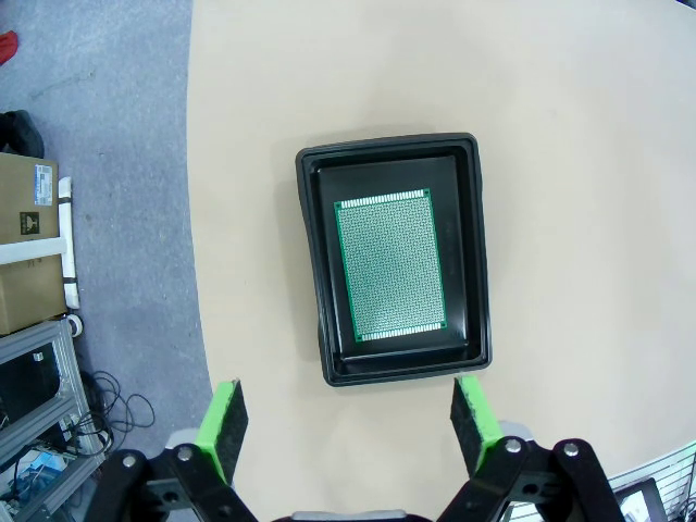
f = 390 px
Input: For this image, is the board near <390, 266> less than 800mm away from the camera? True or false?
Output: true
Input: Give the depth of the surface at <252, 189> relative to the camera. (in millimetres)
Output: roughly 319mm
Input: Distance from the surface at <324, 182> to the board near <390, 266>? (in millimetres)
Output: roughly 88mm
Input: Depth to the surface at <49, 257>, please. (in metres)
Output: roughly 1.102m
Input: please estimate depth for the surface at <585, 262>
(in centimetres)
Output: roughly 32.3cm
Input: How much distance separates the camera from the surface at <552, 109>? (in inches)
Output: roughly 12.0in
